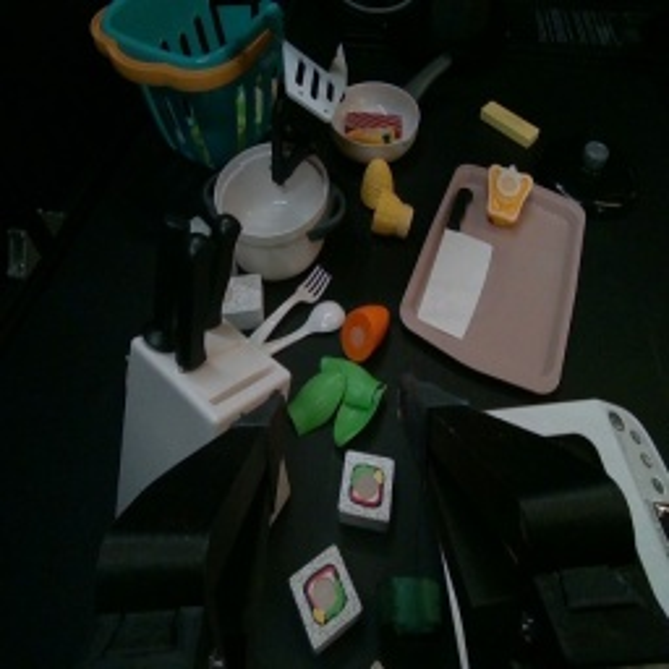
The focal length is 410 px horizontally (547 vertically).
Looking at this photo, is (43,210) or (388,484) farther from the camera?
(43,210)

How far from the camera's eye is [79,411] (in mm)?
393

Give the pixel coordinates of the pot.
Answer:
[273, 189]

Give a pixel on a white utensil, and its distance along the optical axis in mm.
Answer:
[450, 275], 452 mm

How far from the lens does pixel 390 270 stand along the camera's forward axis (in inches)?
18.28

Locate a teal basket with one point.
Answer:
(194,66)

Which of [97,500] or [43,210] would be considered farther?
[43,210]

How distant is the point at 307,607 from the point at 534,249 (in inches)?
14.74

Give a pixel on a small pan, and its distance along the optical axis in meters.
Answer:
(380, 118), 0.574 meters

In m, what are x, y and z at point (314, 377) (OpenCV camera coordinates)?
(-0.020, 0.029, 0.397)

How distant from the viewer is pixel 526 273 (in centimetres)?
45.1

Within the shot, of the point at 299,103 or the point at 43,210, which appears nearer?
the point at 299,103

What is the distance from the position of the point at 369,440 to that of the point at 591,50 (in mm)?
616

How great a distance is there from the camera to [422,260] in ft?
1.49

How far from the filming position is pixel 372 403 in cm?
36.9

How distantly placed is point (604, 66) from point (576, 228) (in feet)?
1.01

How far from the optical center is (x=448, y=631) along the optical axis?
293 mm

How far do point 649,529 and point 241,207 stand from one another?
426mm

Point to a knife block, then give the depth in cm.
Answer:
(173, 419), 23.8 cm

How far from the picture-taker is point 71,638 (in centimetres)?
30.2

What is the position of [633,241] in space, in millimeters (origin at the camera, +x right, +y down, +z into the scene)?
(347, -84, 472)

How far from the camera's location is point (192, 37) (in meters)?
0.55
